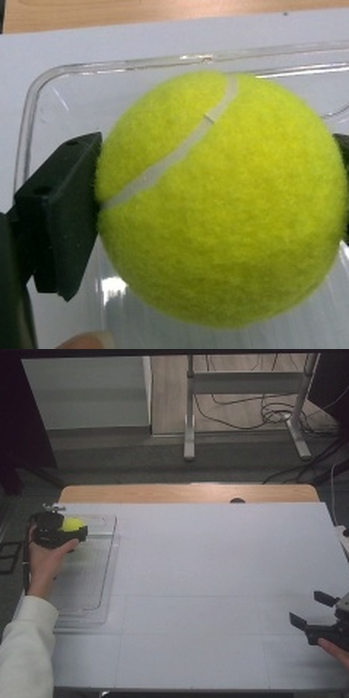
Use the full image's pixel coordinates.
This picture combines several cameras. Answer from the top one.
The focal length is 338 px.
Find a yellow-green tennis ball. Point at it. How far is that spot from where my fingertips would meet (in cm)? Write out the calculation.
Where the fingertips would meet: at (208, 171), depth ≈ 10.8 cm
Yellow-green tennis ball: at (222, 196), depth ≈ 7.2 cm
Ahead = object depth - fingertip depth = 7.2 - 10.8 = -3.6 cm
Right of the fingertips ≈ 0.1 cm
Down from the fingertips ≈ 0.7 cm
Distance = √(ahead² + right² + down²) = √((-3.6)² + 0.1² + 0.7²) = 3.7 cm
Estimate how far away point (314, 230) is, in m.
0.077
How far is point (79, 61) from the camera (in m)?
0.205
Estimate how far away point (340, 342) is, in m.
0.134
